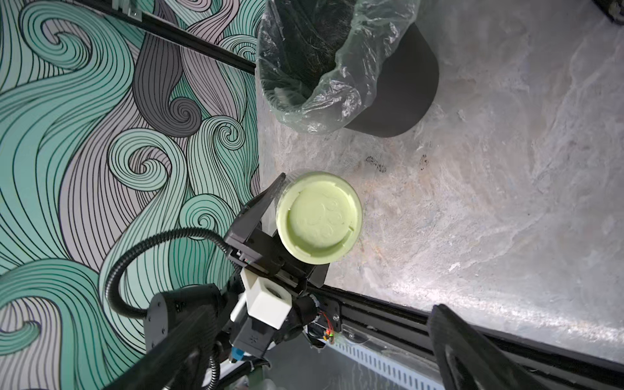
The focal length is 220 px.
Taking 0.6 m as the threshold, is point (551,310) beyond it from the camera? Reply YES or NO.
NO

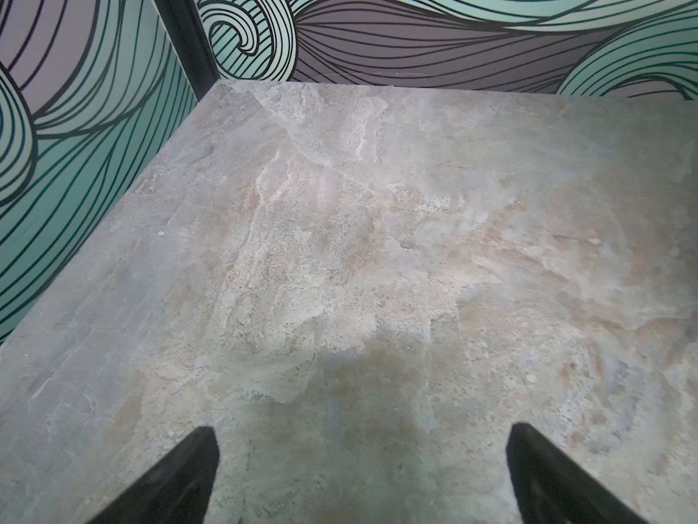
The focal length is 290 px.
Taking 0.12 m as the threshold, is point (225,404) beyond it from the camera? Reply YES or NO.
YES

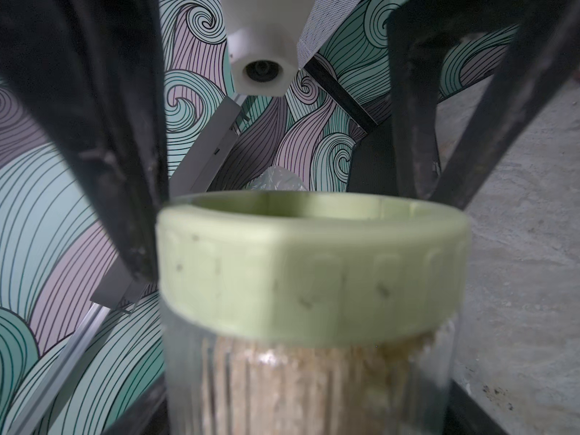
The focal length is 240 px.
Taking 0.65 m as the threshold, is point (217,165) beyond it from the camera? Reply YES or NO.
NO

